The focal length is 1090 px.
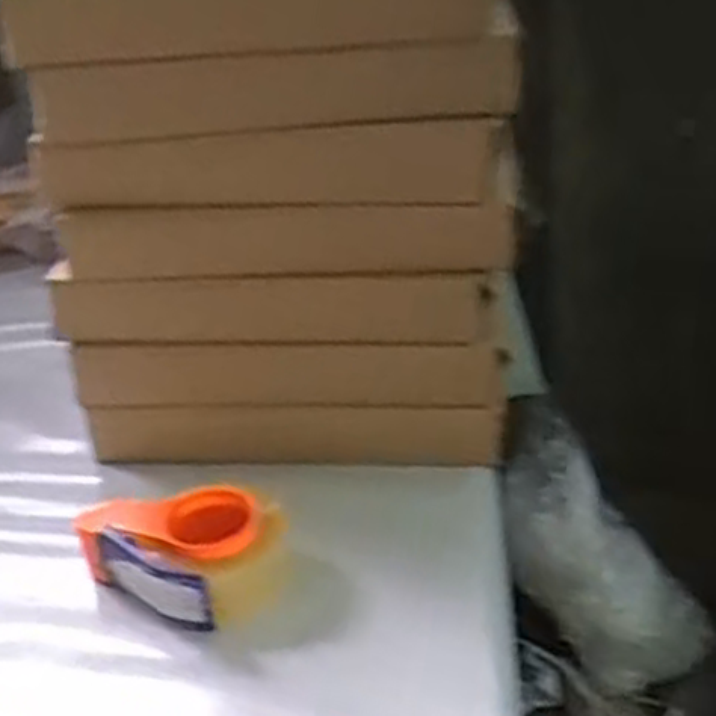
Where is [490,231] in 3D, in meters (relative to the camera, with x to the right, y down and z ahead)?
(0.112, -0.107, 0.945)

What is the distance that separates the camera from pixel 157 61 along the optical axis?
877 mm

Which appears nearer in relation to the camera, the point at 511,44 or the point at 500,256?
the point at 511,44

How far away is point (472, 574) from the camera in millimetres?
921

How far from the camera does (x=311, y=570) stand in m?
0.86

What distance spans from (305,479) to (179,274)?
0.22 m

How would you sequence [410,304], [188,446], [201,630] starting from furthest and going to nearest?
[188,446] → [410,304] → [201,630]

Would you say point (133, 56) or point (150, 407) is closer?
point (133, 56)

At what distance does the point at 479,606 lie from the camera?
2.938ft

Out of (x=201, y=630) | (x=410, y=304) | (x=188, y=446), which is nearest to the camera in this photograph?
(x=201, y=630)

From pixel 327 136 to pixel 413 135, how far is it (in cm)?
7.0

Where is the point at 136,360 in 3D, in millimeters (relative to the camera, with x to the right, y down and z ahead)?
(-207, 2, 1007)

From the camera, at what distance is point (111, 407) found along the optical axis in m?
1.03

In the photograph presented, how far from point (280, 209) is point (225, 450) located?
253 millimetres

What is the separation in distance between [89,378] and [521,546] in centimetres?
95.0

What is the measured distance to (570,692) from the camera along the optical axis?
1.86 metres

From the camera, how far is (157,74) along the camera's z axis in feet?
2.89

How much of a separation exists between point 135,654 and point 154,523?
0.10 metres

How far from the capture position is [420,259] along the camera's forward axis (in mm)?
968

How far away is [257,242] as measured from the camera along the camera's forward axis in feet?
3.15

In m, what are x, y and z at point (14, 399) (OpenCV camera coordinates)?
(-0.406, 0.049, 1.259)

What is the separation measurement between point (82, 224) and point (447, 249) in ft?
1.06
